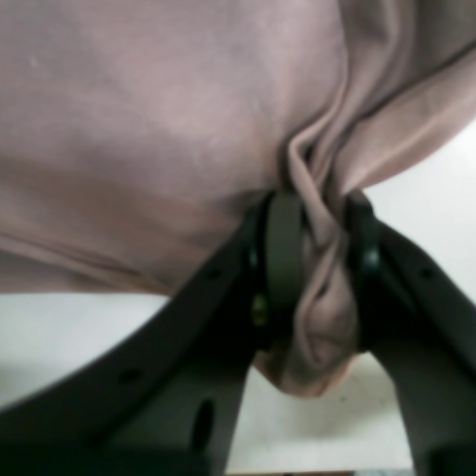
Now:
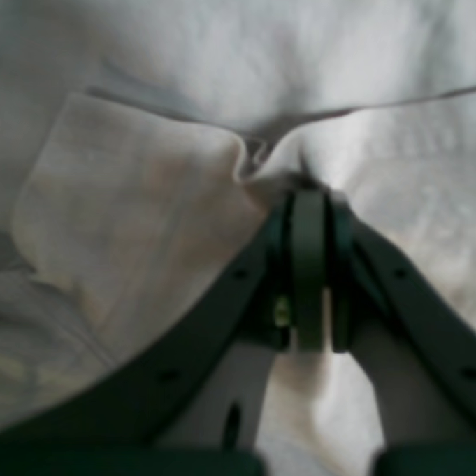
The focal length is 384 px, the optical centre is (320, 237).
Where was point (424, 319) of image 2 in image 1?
on the gripper
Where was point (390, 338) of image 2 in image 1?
on the gripper
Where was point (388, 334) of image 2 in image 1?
on the gripper
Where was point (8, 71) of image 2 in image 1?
out of view
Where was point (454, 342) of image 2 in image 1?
on the gripper
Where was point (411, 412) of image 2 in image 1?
on the gripper
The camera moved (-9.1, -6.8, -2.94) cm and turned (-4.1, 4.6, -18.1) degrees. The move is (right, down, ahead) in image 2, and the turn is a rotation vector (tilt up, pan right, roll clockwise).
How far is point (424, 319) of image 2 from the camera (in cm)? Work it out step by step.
Match in image 1: it moves with the camera, so can't triangulate
Estimated depth ≈ 7.0 cm
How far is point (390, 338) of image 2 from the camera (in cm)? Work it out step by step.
Match in image 1: it moves with the camera, so can't triangulate
Estimated depth ≈ 7.5 cm
